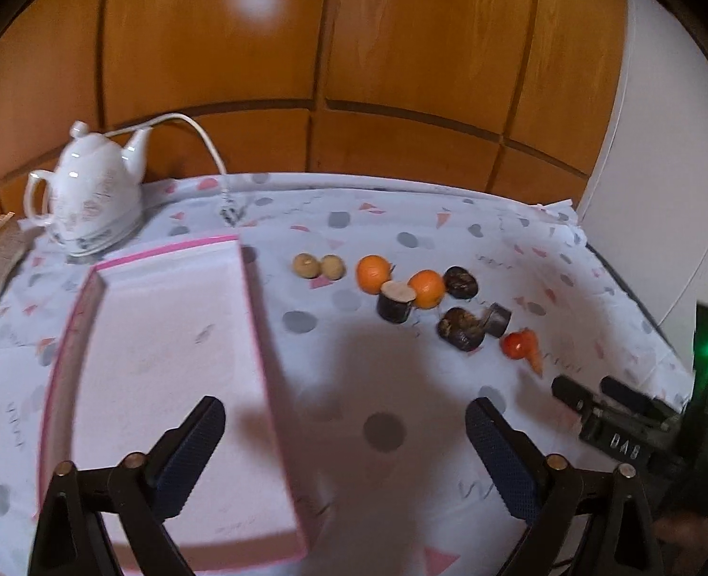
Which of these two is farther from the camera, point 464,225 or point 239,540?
point 464,225

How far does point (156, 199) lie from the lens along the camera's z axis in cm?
39.9

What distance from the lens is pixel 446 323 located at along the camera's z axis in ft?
0.88

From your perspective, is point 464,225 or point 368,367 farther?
point 464,225

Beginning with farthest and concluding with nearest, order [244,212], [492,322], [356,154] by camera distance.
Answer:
[356,154], [244,212], [492,322]

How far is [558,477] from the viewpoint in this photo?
0.167 ft

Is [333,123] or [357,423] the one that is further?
[333,123]

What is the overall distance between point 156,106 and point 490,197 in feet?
2.22

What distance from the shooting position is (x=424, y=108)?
44.4cm

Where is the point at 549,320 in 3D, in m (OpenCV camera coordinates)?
(0.263, 0.037, 0.327)

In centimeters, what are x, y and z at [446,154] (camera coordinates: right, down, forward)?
(18.1, -26.5, 51.5)

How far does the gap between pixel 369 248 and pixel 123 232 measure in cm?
35.4

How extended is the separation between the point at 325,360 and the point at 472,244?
32.1 cm

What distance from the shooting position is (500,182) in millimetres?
576

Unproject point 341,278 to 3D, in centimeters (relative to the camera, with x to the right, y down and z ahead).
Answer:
(-1.3, -1.1, 31.7)

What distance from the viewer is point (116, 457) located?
0.13 meters

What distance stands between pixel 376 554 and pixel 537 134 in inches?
29.85

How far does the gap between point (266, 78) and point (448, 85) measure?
312 mm

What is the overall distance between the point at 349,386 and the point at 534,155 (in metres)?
0.67

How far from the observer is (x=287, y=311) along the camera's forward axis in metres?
0.27

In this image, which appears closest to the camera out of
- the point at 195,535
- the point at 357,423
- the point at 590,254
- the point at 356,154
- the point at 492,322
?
the point at 195,535

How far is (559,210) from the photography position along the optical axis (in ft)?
1.91

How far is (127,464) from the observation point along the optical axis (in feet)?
0.17
